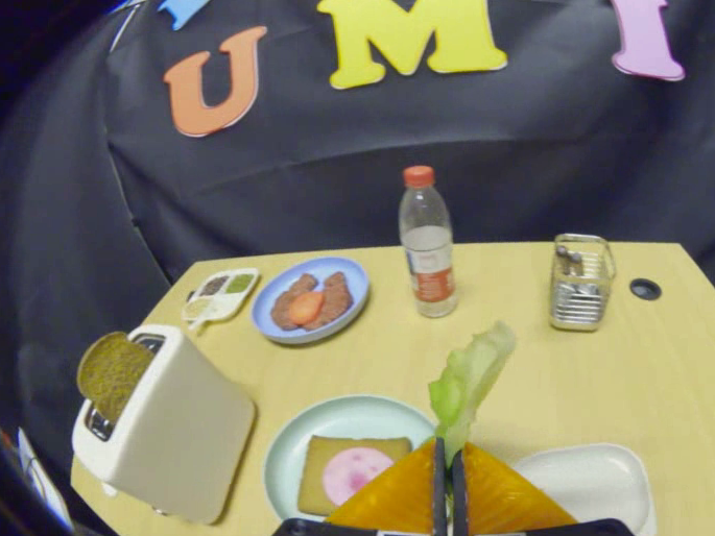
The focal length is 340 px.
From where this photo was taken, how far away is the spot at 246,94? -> 65.7 cm
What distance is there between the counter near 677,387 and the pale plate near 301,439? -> 44.7 cm
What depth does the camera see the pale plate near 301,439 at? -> 32.3 cm
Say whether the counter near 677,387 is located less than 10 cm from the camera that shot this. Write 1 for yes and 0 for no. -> 0
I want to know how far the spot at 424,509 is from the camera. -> 7.4 cm
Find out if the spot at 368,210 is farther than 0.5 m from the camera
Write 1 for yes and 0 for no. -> 1
